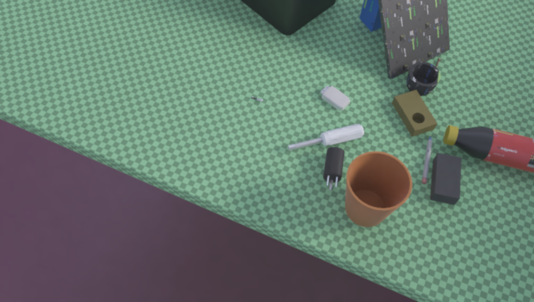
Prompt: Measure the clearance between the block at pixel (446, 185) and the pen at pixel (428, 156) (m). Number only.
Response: 0.006

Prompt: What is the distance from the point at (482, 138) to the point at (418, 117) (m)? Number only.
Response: 0.107

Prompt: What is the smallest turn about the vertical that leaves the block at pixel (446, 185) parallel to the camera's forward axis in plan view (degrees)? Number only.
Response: 10

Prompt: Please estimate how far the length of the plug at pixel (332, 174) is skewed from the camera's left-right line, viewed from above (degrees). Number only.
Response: 80

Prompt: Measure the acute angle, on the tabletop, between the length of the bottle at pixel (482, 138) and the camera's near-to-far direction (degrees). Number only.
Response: 77

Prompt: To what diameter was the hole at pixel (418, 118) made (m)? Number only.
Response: 0.020

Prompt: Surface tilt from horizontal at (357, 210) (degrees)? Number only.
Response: 82

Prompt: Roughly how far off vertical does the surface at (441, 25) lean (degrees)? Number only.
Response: 31

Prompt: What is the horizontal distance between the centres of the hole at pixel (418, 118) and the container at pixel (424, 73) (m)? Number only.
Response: 0.081

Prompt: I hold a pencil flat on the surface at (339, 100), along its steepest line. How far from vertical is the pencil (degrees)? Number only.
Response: 90

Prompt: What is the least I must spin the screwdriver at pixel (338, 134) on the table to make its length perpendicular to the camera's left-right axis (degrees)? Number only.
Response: 71

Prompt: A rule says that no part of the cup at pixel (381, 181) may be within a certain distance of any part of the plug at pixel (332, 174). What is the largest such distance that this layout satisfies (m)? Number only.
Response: 0.017

